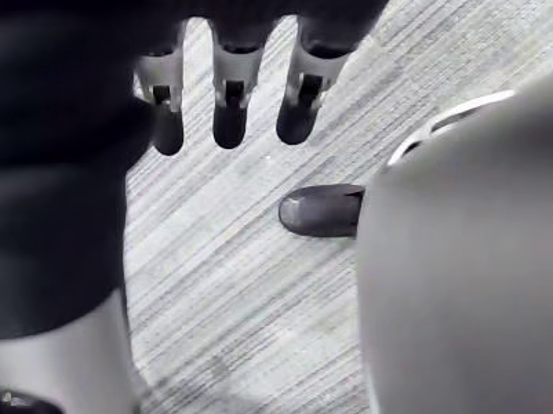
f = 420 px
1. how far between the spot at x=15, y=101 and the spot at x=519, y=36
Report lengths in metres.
Around 0.652m.
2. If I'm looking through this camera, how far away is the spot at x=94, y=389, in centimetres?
Around 7.1cm.
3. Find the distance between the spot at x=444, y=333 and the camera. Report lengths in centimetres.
Around 14.9cm.
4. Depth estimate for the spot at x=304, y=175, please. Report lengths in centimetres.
Around 61.8cm.
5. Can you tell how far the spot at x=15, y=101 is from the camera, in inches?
Around 1.8in.
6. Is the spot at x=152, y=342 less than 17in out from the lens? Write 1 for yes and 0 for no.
0
